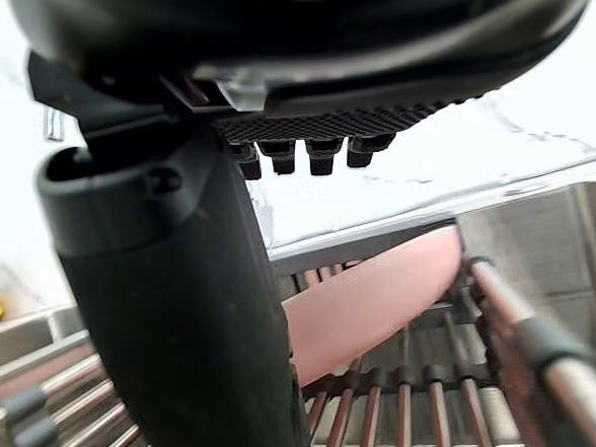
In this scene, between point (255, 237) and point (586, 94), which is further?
point (586, 94)

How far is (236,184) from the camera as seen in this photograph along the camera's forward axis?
65 mm

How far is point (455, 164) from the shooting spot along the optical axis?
1.223ft

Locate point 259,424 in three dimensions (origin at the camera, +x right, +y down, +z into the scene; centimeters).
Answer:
(-0.8, 4.2, 6.5)

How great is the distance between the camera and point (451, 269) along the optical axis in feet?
0.468

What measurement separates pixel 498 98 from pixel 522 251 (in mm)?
254

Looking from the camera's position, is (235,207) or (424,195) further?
(424,195)

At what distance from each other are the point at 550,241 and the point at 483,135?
23.0 cm

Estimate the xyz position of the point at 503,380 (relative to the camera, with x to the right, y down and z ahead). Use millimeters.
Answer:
(60, 46, 90)

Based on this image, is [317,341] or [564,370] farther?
[317,341]

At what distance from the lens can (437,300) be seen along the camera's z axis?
147 mm

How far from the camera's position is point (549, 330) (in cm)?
7.7

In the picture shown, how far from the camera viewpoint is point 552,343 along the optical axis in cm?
7.2

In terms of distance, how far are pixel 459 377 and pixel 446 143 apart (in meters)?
0.324

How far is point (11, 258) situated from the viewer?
644 millimetres

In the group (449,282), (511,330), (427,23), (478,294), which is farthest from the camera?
(449,282)

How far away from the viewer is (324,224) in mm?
435

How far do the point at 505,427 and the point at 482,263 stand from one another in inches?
2.28

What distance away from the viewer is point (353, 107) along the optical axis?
0.200ft

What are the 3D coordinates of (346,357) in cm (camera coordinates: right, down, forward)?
(2.1, 5.8, 13.4)

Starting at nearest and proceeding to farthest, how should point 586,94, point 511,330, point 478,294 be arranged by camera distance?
1. point 511,330
2. point 478,294
3. point 586,94

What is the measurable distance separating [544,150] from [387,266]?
317 millimetres

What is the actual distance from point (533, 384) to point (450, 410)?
0.125 ft
